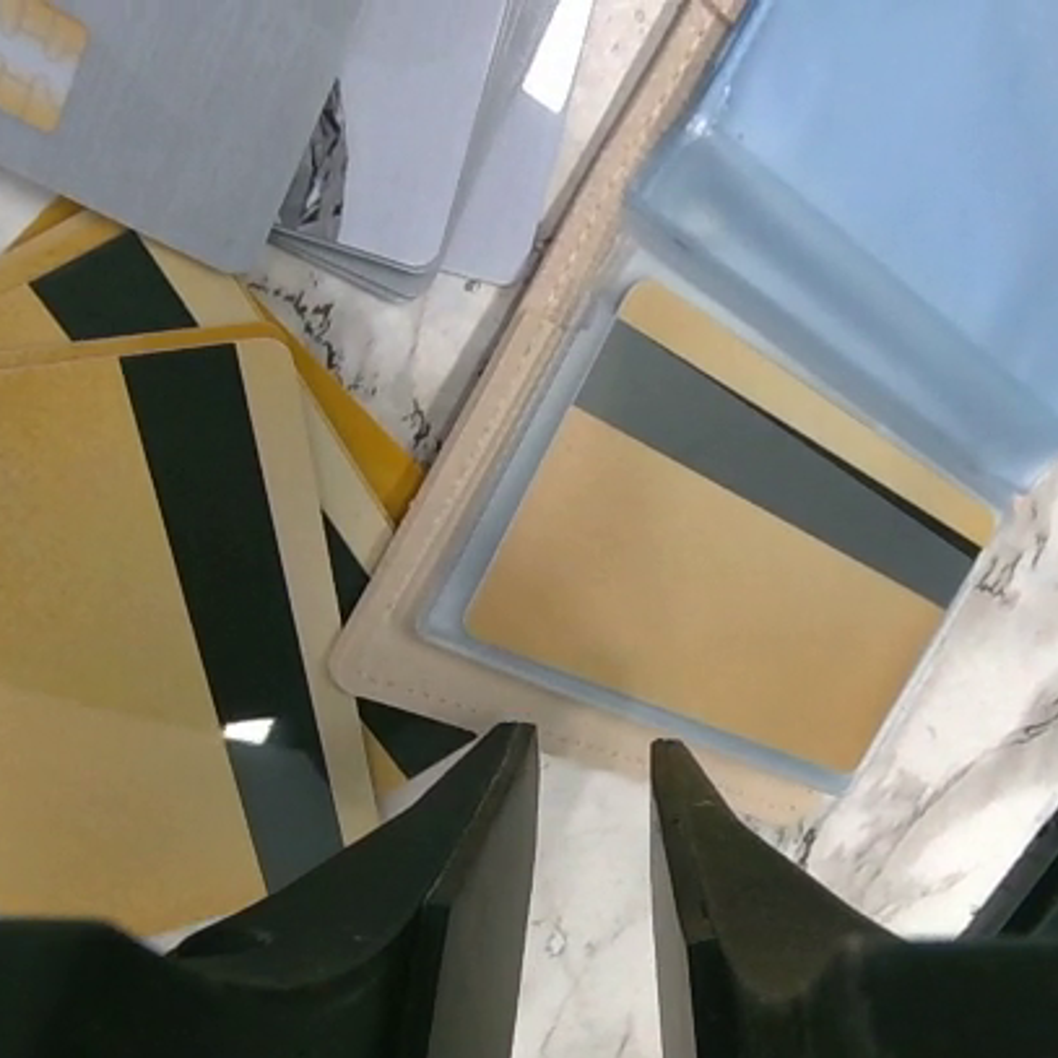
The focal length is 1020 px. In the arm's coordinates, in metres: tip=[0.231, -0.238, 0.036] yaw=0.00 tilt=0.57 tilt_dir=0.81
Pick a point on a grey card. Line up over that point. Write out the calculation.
Grey card: at (167, 115)
Where the gripper would land: (555, 723)
Error right in the image ~ -0.040 m
Error up in the image ~ 0.085 m
Image right, in the arm's axes = (cos(yaw), sin(yaw)) = (cos(0.00), sin(0.00)) = (1.000, 0.000)
Image up, in the arm's axes = (-sin(yaw), cos(yaw)) = (0.000, 1.000)
Move = error right * image right + error up * image up = -0.040 * (1.000, 0.000) + 0.085 * (0.000, 1.000) = (-0.040, 0.085) m
Goal = tip + move = (0.231, -0.238) + (-0.040, 0.085) = (0.191, -0.153) m
Length of the move = sqrt((-0.040)**2 + 0.085**2) = 0.094 m
Already lined up (within 0.02 m)? 0.094 >= 0.02, so no
